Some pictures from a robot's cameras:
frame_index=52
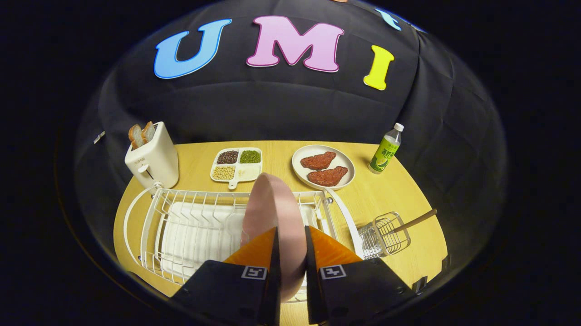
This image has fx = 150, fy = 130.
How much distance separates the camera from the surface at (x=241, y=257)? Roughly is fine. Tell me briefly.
Approximately 0.08 meters.
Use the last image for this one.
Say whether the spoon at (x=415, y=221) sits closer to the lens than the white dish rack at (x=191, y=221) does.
yes
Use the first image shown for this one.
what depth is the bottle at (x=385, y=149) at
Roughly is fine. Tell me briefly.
0.41 meters.
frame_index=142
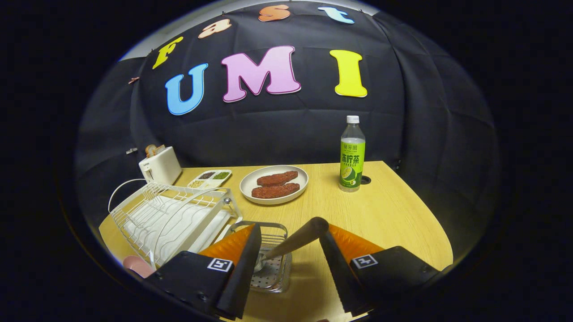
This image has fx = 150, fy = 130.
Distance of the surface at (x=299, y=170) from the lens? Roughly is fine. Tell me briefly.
Approximately 0.45 meters.
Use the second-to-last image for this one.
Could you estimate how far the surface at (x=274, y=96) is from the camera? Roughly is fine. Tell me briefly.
Looks like 0.49 meters.
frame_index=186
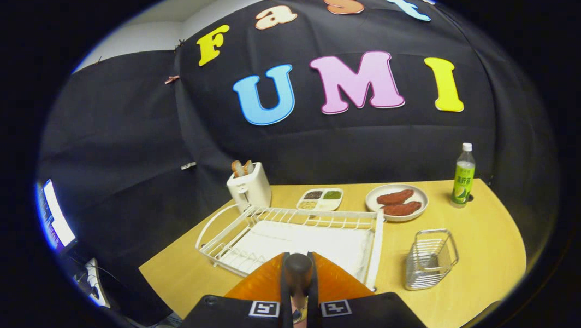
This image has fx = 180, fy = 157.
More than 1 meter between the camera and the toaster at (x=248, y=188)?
no
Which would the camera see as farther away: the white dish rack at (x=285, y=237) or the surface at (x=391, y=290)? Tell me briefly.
The white dish rack at (x=285, y=237), it's more distant.
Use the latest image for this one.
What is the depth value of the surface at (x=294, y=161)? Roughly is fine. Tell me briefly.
The surface at (x=294, y=161) sits about 0.83 meters away.
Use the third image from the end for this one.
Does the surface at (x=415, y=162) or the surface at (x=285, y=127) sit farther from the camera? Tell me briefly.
I'd go with the surface at (x=415, y=162).
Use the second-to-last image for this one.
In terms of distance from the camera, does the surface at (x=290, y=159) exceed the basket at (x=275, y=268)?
yes
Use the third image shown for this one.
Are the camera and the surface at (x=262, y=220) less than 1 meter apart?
yes
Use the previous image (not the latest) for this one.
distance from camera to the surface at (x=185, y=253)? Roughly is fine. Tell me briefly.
0.06 meters or so.
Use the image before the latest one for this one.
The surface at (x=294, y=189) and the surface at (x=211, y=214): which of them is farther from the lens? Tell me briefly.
The surface at (x=294, y=189) is further away.
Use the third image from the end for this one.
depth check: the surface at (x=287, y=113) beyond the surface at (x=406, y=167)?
no
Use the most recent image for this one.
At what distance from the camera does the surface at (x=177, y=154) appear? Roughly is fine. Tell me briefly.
The surface at (x=177, y=154) sits about 0.96 meters away.
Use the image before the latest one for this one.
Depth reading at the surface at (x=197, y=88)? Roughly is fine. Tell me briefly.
Close to 0.51 meters.
